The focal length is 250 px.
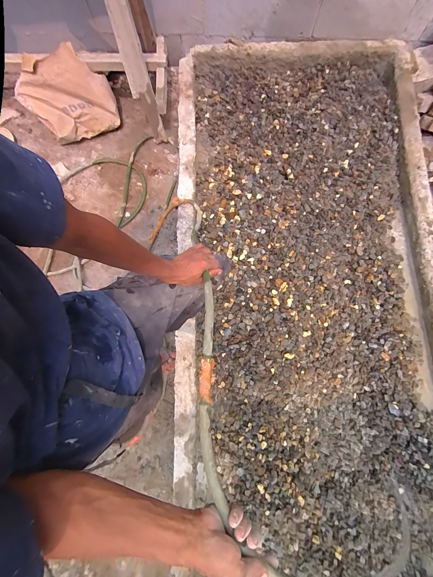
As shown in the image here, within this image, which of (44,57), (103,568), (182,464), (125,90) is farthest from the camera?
(125,90)

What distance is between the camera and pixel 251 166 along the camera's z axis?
123.1 centimetres

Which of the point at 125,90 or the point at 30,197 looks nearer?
the point at 30,197

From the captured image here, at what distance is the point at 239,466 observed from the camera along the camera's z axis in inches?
37.01

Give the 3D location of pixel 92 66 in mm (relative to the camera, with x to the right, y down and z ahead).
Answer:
(-604, -1076, 1228)

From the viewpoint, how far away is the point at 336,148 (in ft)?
4.006

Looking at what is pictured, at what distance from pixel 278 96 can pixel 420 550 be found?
6.567 ft

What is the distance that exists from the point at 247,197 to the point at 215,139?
369 millimetres

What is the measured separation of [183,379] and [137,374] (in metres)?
0.508

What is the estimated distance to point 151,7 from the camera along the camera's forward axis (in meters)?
1.208

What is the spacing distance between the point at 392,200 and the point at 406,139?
0.295 m

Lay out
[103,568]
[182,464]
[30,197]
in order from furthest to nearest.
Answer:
[103,568], [182,464], [30,197]

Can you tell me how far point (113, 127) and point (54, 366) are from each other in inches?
59.44

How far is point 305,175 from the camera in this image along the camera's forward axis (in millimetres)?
1206

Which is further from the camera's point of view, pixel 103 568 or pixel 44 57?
pixel 44 57

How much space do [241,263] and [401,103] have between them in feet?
3.715

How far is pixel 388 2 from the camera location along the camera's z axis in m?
1.180

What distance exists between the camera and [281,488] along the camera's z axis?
92.5 centimetres

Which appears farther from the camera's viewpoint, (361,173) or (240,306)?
(361,173)

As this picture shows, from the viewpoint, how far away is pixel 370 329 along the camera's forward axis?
1.078m

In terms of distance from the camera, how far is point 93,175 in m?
1.388

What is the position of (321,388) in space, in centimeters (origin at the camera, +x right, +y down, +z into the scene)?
(42.9, 40.7, 103.1)

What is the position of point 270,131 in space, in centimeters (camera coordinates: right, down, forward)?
(27.0, -78.5, 126.1)
